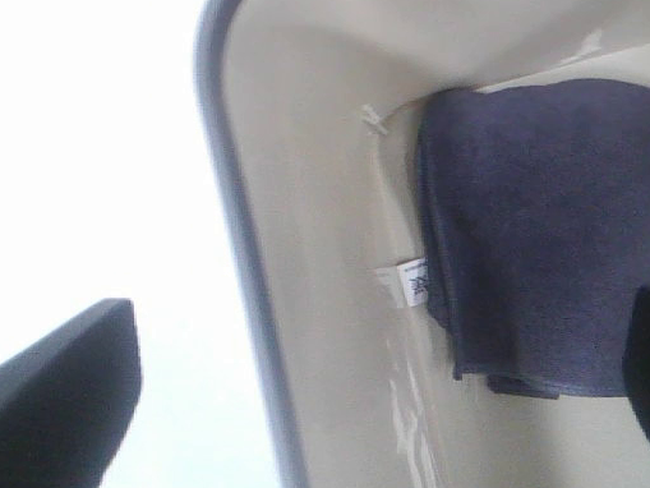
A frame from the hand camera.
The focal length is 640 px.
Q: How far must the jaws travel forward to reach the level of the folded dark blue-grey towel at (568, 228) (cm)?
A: 19.9cm
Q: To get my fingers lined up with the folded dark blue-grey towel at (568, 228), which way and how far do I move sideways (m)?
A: 0.104m to the right
